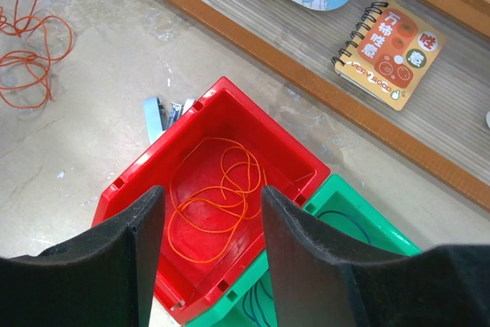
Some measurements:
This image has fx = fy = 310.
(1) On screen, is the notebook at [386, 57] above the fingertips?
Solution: yes
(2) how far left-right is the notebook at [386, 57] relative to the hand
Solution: 177 mm right
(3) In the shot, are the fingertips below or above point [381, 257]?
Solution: above
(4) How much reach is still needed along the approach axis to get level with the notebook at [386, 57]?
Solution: 199 mm
